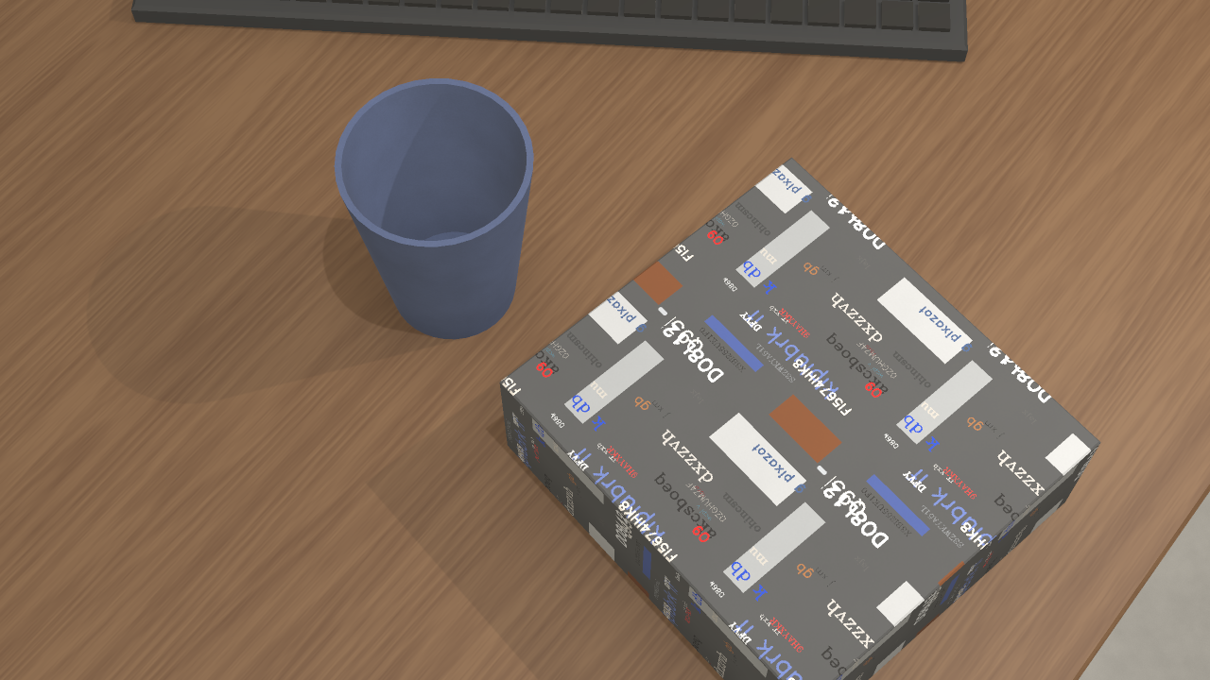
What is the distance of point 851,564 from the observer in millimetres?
752

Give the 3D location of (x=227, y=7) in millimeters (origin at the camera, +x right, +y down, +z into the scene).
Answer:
(-196, -173, 950)

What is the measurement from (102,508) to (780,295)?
325mm

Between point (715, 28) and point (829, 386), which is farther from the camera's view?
point (715, 28)

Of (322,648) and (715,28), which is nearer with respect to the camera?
(322,648)

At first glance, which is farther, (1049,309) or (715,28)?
(715,28)

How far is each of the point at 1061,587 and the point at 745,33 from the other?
1.062ft

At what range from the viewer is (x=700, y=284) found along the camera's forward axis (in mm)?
811

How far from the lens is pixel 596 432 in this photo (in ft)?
2.557

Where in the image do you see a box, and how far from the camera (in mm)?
[792, 439], 778 mm

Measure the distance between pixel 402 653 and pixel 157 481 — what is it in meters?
0.143

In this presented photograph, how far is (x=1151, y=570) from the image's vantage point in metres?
0.826

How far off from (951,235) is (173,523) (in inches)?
15.69

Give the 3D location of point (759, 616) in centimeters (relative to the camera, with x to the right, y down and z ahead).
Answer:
(6.3, 11.2, 74.2)

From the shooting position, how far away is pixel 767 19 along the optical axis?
3.104 ft

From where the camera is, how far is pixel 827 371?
2.598 ft

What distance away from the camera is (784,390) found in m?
0.788

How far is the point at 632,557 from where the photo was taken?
31.34 inches
